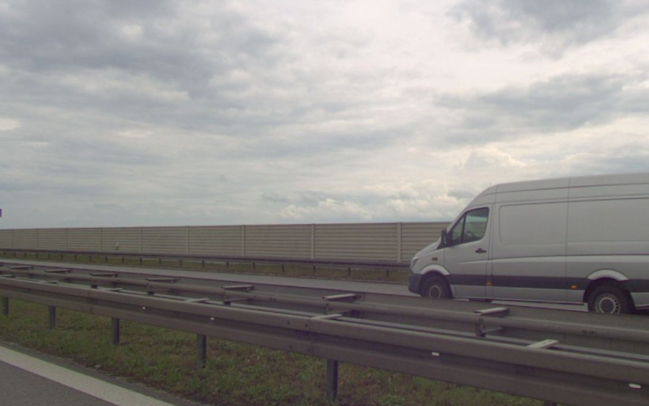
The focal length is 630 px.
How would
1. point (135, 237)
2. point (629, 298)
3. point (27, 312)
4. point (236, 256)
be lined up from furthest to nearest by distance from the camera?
point (135, 237), point (236, 256), point (27, 312), point (629, 298)

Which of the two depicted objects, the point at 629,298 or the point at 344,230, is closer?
the point at 629,298

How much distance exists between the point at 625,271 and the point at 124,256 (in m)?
31.2

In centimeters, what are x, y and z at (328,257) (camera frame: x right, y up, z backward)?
(17, -237, -2803)

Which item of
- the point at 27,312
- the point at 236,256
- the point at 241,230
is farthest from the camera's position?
the point at 241,230

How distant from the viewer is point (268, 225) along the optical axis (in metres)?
31.0

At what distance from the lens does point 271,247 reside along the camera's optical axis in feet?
101

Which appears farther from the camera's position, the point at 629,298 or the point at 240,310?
the point at 240,310

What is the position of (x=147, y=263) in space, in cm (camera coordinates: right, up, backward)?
(-986, -332, -3595)

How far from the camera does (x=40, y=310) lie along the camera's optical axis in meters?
11.8

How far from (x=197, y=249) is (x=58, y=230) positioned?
16961mm

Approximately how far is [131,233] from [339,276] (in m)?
19.2

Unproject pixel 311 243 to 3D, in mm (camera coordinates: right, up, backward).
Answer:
(-581, -1804, -28777)

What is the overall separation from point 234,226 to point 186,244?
14.4 ft

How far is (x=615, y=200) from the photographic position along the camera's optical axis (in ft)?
34.4

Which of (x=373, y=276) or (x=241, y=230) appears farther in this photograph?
(x=241, y=230)

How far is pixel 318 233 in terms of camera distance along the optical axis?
93.7 ft

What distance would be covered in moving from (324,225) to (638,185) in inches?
740

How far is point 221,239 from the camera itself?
33.6m

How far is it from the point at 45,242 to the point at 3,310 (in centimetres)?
4057

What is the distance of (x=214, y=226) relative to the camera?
34.0 meters

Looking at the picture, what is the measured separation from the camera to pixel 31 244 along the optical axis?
50.2 metres

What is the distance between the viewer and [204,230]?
34619mm
